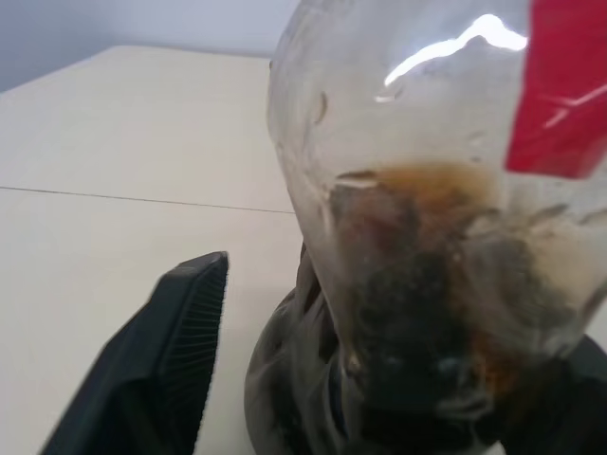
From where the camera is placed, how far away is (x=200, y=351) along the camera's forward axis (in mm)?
73

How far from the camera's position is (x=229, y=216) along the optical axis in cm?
21.4

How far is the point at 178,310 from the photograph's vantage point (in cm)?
6.8

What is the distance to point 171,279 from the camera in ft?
0.251

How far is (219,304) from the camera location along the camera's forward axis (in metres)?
0.090

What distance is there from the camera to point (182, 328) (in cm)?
6.6

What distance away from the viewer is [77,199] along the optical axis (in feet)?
0.727

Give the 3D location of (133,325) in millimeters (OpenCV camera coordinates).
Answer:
(-30, 17, 65)

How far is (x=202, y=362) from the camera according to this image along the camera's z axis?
74 millimetres

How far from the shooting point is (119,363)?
6.0 centimetres
